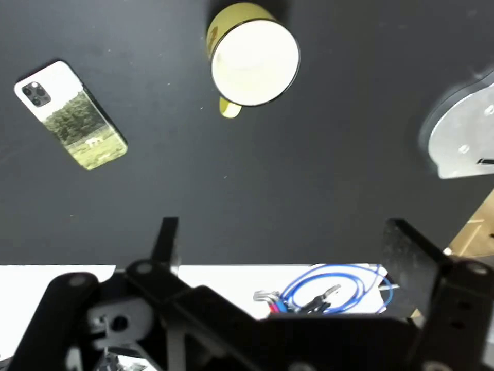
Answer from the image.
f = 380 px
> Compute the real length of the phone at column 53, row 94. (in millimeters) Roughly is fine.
Estimated 146 millimeters.
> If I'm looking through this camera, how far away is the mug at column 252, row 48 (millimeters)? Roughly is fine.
The depth is 383 millimeters.
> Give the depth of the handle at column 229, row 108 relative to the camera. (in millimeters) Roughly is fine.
The depth is 444 millimeters.
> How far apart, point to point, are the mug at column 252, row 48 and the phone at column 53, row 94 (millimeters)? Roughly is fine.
Best guess: 257 millimeters.
